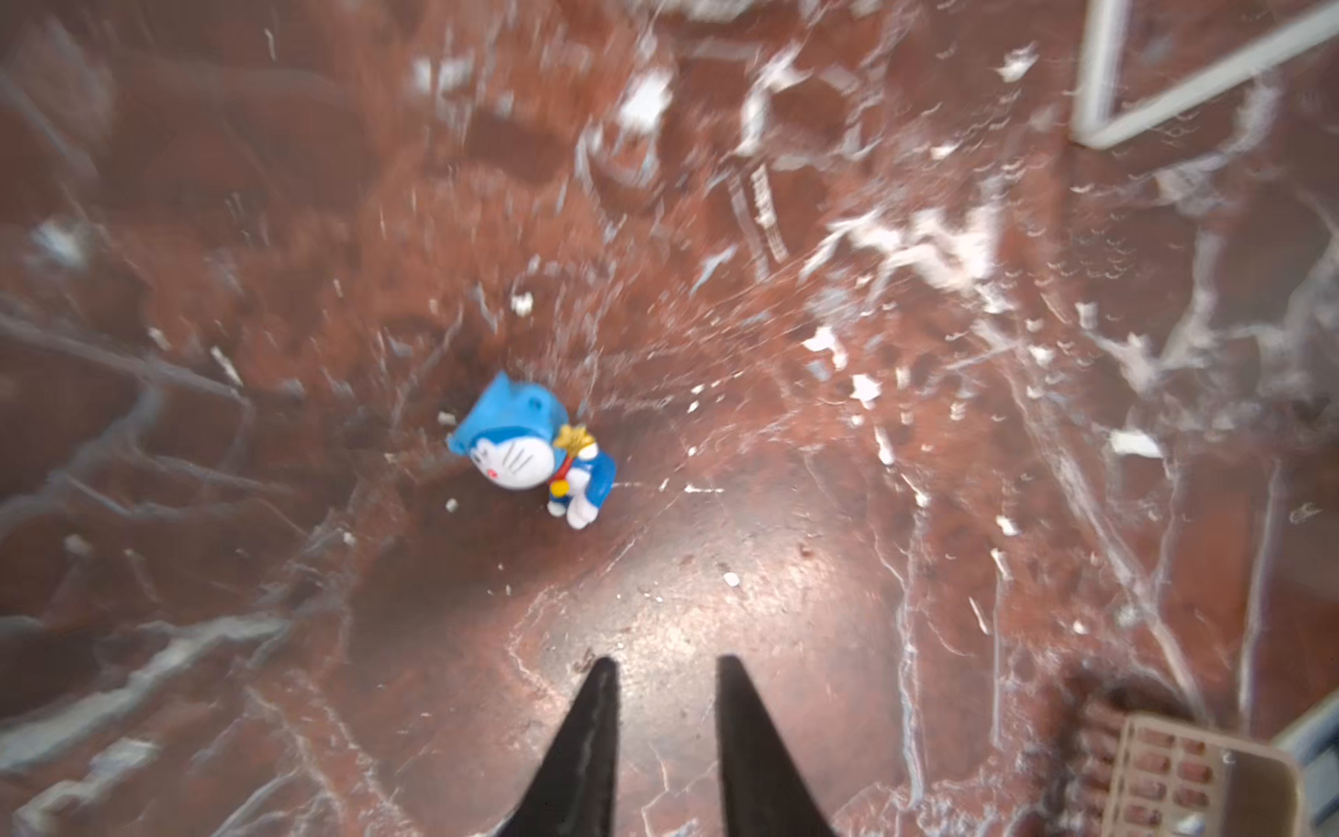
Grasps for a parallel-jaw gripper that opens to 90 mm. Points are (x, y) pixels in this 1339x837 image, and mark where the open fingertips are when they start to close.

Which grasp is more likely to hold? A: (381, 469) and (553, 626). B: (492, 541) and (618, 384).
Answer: B

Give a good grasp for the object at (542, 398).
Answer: [[497, 518], [595, 384]]

